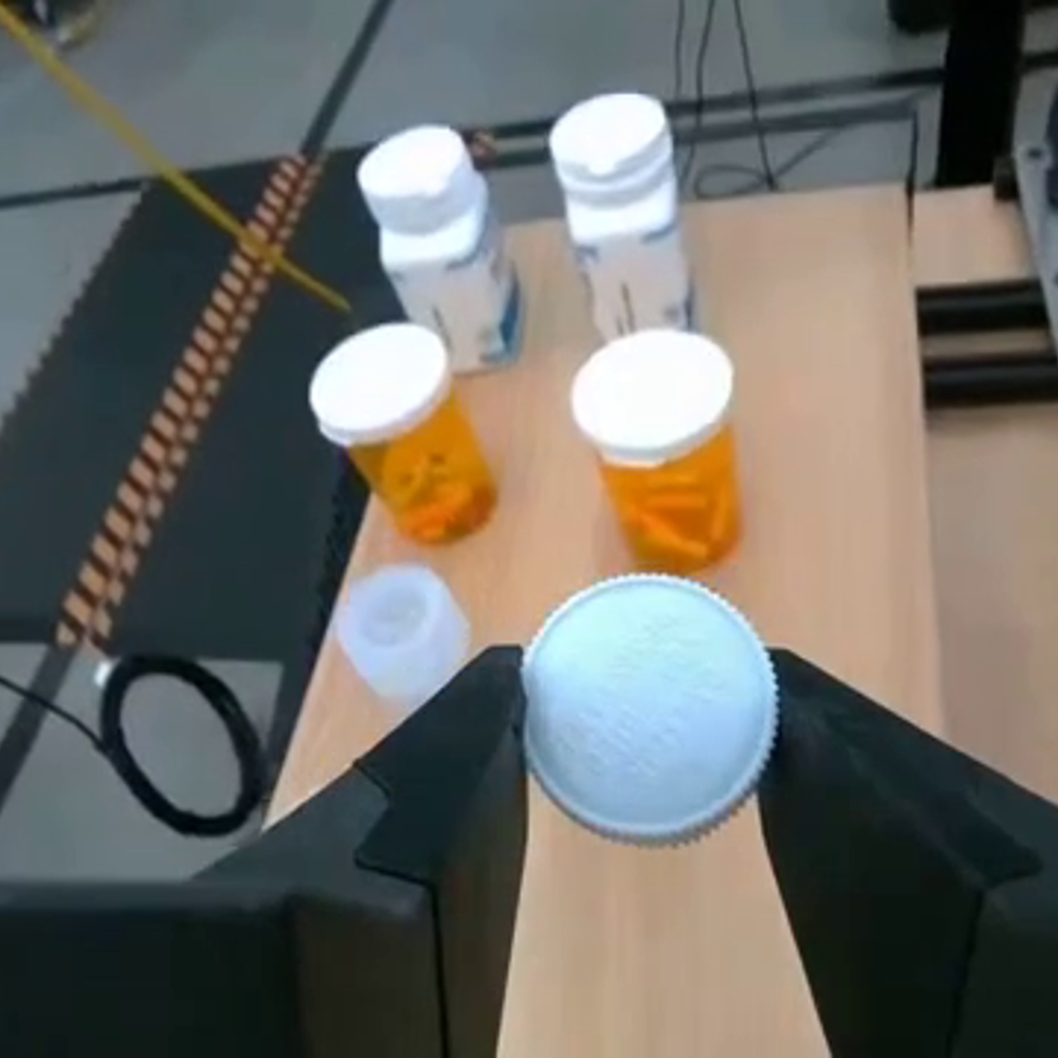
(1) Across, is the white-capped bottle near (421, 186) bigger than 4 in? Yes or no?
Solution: no
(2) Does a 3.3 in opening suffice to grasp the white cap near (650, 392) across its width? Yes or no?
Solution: yes
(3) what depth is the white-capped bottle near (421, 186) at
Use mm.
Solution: 323
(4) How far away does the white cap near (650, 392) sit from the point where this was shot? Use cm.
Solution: 25.9
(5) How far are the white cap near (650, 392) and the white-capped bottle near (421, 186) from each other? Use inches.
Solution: 4.9
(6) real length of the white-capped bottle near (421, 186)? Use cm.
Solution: 8.6
